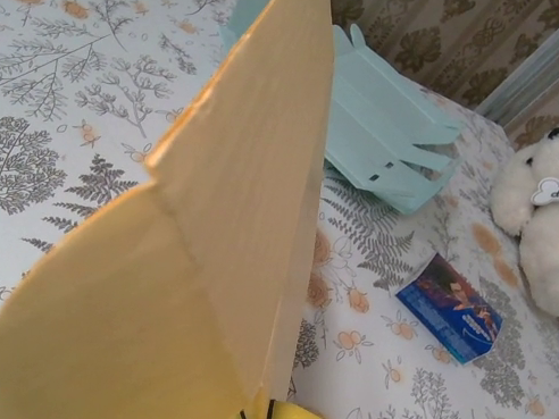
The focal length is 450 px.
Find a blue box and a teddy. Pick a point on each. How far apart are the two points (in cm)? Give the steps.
Blue box: pixel (440, 296), depth: about 32.7 cm
Teddy: pixel (550, 194), depth: about 43.7 cm
Offset across the image: about 18.4 cm
Depth offset = 43.7 - 32.7 = 11.0 cm
Distance = sqrt(offset across the image^2 + depth offset^2) = sqrt(18.4^2 + 11.0^2) = 21.4 cm
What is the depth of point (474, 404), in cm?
32.3
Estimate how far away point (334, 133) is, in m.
0.441
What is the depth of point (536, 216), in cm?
44.9
